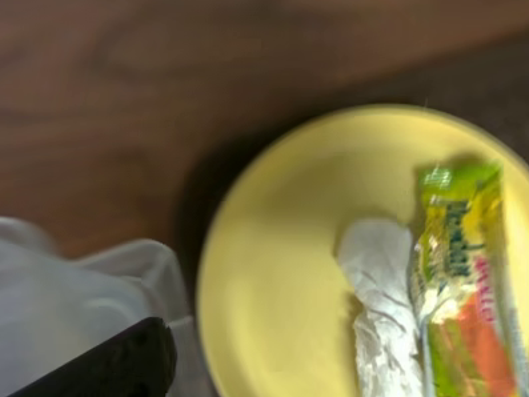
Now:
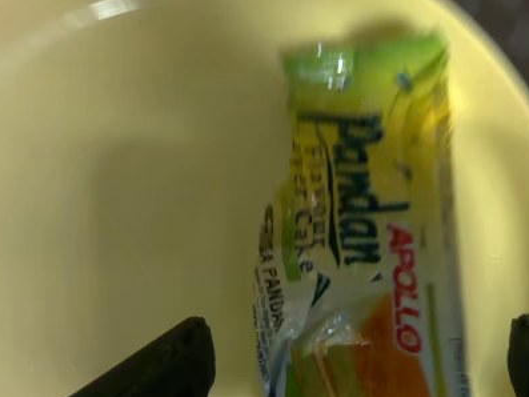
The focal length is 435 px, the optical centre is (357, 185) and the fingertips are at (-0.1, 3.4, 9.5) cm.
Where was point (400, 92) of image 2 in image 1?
[478, 189]
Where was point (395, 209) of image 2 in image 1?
[476, 248]
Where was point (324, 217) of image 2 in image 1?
[441, 251]
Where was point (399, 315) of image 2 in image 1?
[482, 302]
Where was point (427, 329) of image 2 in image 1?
[497, 309]
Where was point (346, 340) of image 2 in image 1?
[453, 315]
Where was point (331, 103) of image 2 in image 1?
[442, 195]
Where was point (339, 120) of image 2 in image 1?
[446, 203]
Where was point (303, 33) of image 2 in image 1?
[425, 160]
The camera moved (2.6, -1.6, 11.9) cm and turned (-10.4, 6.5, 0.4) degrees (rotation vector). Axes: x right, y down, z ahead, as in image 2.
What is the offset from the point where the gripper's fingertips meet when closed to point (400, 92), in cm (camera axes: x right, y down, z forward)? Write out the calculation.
Same point in image 1: (478, 189)
Lens distortion: small, but the point shifts too little to triangulate reliably
Estimated depth ≈ 11.2 cm
Right of the camera = (x − centre x) × depth ÷ focal length = (400 − 357) × 11.2 ÷ 435 = 1.1 cm
Down from the camera = (y − centre y) × depth ÷ focal length = (92 − 185) × 11.2 ÷ 435 = -2.4 cm
Offset = (right, down, depth) − fingertips = (1.1, -2.4, 11.2) − (-0.1, 3.4, 9.5) = (1.2, -5.8, 1.7) cm
Between the fingers? no
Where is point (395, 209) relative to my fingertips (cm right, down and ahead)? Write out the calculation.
Same point in image 1: (476, 248)
Lens distortion: small
Without the rotation = (476, 248) rotated by (10.4, -6.5, -0.4) degrees = (424, 167)
Parallax in y = 167 − 209 = -42 px
Pixels from centre = 167 − 185 = -18 px
Depth = (focal length × move down − pixels from centre × move ahead) ÷ parallax = (435 × (-1.6) − (-18) × 11.9) ÷ (-42) = (-696 − (-214.2)) ÷ (-42) = -481.8 ÷ (-42) = 11.5 cm
Right of the camera = (x − centre x) × depth ÷ focal length = (395 − 357) × 11.5 ÷ 435 = 1.0 cm
Down from the camera = (y − centre y) × depth ÷ focal length = (209 − 185) × 11.5 ÷ 435 = 0.6 cm
Offset = (right, down, depth) − fingertips = (1.0, 0.6, 11.5) − (-0.1, 3.4, 9.5) = (1.1, -2.8, 2.0) cm
Between the fingers? no
